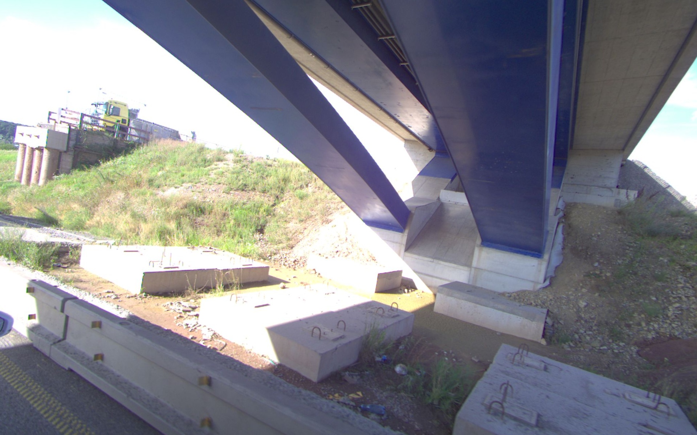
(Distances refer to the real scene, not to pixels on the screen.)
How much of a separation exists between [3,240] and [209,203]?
31.8 ft

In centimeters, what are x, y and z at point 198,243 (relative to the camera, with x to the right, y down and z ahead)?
(-602, 62, 1423)

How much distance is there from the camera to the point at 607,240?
529 inches

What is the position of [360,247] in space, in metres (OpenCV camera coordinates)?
(0.46, 0.85, 15.47)

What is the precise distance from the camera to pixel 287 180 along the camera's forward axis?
2258 cm

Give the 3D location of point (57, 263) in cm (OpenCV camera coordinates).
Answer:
(-721, 87, 884)

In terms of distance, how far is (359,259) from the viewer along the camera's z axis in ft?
47.3

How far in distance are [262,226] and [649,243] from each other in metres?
15.9

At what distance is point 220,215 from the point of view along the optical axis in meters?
17.4

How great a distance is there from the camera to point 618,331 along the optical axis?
10.1 meters

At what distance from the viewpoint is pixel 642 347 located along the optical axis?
960 centimetres

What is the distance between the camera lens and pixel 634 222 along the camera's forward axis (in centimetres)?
1398

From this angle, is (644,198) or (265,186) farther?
(265,186)

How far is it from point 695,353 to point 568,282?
12.7 ft

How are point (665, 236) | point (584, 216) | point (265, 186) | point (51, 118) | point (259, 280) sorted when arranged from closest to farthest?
point (259, 280), point (665, 236), point (584, 216), point (265, 186), point (51, 118)

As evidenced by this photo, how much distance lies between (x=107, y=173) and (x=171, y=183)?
672 cm

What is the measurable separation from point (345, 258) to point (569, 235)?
29.6 feet

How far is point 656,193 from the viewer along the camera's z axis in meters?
15.3

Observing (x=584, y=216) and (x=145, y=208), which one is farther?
(x=145, y=208)

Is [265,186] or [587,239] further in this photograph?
[265,186]

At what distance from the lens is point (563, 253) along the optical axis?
43.7 feet

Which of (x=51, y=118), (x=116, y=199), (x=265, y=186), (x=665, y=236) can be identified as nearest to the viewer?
(x=665, y=236)

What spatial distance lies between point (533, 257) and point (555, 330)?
2869 millimetres
